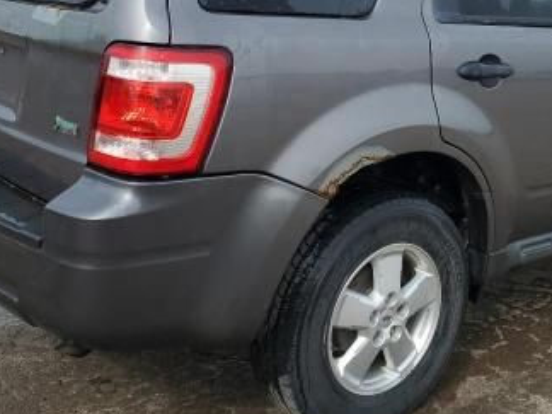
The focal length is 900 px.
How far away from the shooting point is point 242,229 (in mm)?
2466

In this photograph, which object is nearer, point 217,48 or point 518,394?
point 217,48

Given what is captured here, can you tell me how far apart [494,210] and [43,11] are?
162 cm

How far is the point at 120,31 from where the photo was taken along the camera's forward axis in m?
2.33

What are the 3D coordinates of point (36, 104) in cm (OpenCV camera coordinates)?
(-68, -30, 264)

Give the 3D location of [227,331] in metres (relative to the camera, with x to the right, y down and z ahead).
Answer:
(-0.13, 0.34, 2.56)

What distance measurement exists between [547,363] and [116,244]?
191 cm

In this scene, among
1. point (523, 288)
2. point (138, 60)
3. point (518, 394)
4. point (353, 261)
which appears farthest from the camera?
point (523, 288)

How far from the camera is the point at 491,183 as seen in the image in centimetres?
303

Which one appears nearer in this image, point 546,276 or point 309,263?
point 309,263

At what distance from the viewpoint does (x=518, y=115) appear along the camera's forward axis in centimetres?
304

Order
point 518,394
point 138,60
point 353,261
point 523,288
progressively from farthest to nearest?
point 523,288
point 518,394
point 353,261
point 138,60

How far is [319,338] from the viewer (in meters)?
2.72

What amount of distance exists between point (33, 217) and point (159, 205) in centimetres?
45

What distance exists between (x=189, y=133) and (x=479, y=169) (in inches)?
43.7

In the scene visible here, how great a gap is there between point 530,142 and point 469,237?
408 mm

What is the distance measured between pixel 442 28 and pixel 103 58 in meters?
1.10

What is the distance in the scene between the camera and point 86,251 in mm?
2337

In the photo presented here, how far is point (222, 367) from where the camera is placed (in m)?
3.42

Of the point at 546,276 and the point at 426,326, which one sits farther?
the point at 546,276

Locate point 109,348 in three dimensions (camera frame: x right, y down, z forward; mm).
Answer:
(-443, 378, 2523)

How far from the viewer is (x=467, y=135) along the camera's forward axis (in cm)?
288

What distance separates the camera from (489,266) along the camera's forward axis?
3204mm
